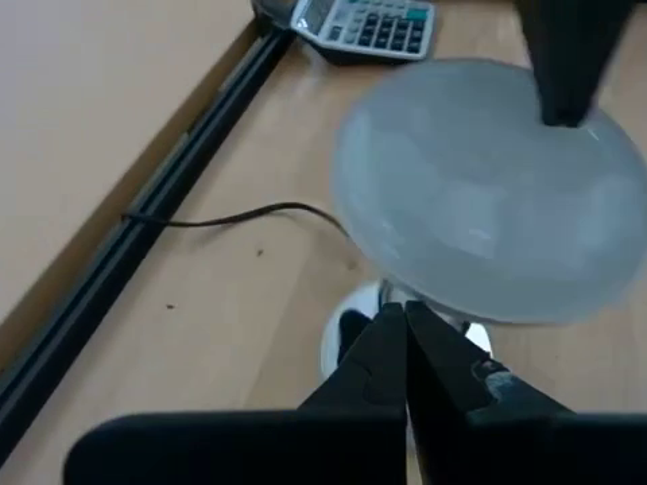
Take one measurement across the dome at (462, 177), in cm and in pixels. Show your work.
Actual size ≈ 8.4 cm
Opposite edges: (350, 113), (633, 275)
Apparent size = √((633 - 350)² + (275 - 113)²) = 326 px
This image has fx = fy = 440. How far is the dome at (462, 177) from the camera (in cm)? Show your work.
Distance from the camera = focal length × actual size / apparent size = 440 × 8.4 / 326 = 11.3 cm
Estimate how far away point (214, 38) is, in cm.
52.3
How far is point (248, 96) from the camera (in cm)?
43.6
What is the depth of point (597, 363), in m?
0.25
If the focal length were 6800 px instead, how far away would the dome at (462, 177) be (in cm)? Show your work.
Distance from the camera = focal length × actual size / apparent size = 6800 × 8.4 / 326 = 175.2 cm
